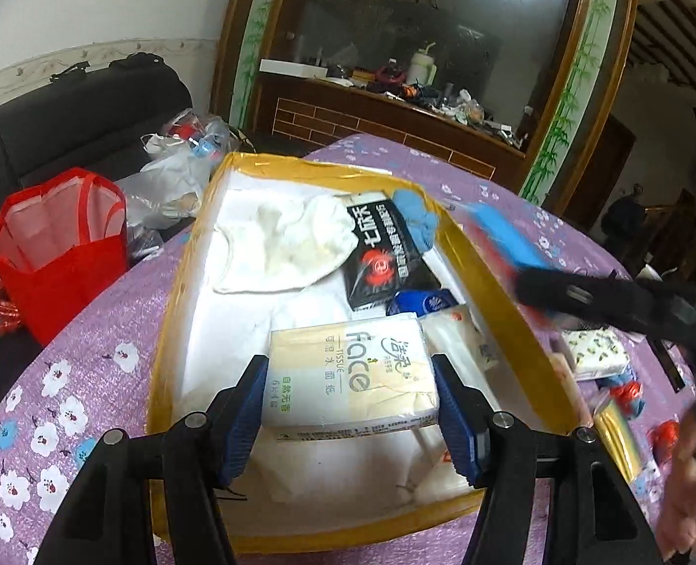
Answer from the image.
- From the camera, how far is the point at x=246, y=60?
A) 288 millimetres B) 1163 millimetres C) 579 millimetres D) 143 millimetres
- B)
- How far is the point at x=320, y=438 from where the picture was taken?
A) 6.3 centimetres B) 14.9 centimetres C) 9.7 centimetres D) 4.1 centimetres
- C)
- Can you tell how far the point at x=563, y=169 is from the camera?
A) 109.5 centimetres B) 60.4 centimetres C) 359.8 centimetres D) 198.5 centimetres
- A)
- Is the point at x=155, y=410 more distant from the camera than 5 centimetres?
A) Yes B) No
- A)
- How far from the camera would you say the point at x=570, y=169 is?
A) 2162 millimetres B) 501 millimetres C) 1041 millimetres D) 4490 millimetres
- C)
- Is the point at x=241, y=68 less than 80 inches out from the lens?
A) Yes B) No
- A)
